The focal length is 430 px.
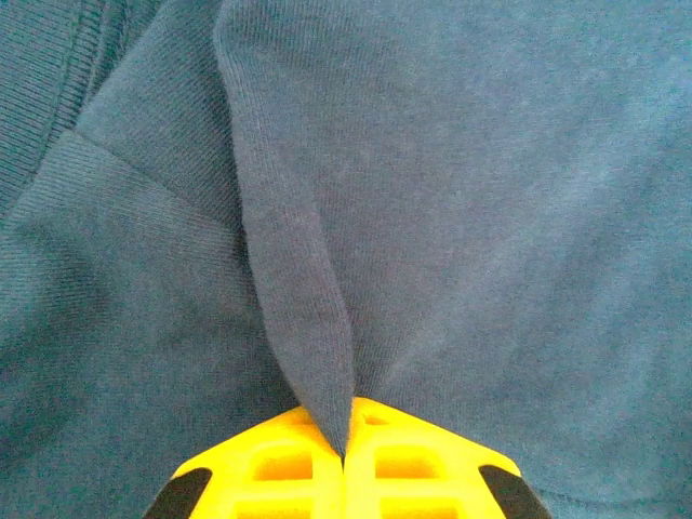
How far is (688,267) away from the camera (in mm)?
109

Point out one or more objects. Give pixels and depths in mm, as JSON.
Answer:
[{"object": "t-shirt", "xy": [487, 216], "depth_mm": 95}]

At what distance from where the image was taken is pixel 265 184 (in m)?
0.08

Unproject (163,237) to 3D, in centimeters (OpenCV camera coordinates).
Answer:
(-3.5, -0.5, 8.5)

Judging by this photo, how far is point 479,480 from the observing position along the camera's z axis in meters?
0.06

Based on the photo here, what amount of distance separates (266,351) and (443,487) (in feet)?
0.15

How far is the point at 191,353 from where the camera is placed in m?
0.09

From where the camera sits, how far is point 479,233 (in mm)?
95

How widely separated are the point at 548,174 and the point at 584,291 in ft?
0.10

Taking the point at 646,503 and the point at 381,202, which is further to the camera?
the point at 646,503

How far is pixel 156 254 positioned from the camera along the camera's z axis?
0.09 m

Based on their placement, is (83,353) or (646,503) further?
(646,503)

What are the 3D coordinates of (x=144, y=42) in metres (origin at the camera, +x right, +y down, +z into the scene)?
(-0.035, -0.039, 0.076)

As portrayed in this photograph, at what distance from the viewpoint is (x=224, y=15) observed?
0.07 meters

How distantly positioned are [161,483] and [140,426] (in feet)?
0.05

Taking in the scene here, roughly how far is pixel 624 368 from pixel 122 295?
123 mm

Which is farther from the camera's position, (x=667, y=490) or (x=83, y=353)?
(x=667, y=490)

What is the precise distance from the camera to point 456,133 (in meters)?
0.09
